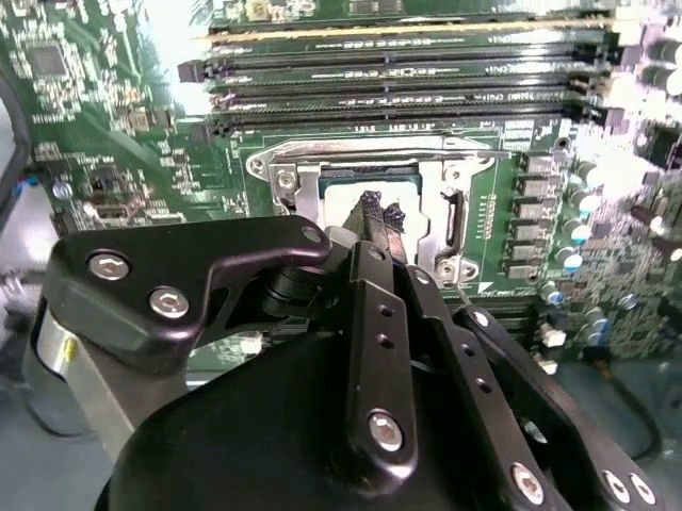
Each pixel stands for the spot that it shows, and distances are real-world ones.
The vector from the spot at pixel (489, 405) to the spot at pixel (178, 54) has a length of 156 millimetres.
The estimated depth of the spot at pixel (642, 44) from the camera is 138 millimetres.
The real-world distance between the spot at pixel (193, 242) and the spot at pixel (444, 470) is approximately 64 millimetres.
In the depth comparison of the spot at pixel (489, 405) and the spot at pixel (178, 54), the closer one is the spot at pixel (489, 405).
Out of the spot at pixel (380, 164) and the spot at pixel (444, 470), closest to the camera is the spot at pixel (444, 470).
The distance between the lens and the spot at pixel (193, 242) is 88 millimetres.
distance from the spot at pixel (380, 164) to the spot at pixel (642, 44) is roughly 95 millimetres
